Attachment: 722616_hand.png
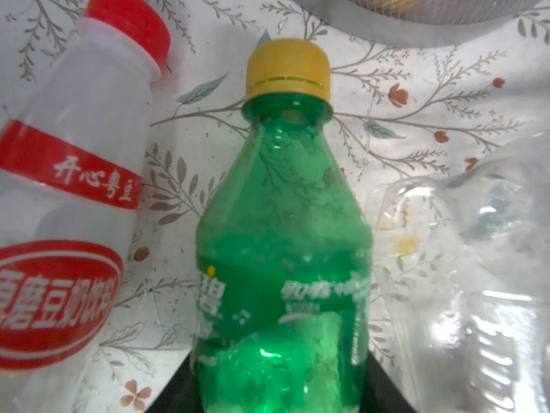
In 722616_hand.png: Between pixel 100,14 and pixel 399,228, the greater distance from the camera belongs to pixel 399,228.
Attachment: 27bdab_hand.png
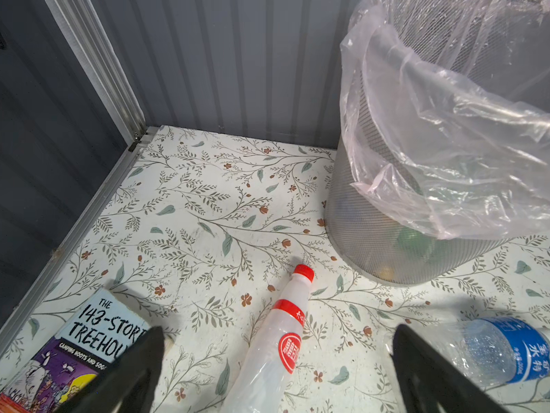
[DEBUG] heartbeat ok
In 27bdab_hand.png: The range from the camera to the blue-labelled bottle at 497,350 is 0.259 metres.
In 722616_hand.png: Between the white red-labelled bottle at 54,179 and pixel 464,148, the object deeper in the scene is pixel 464,148.
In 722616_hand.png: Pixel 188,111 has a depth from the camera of 0.118 metres.
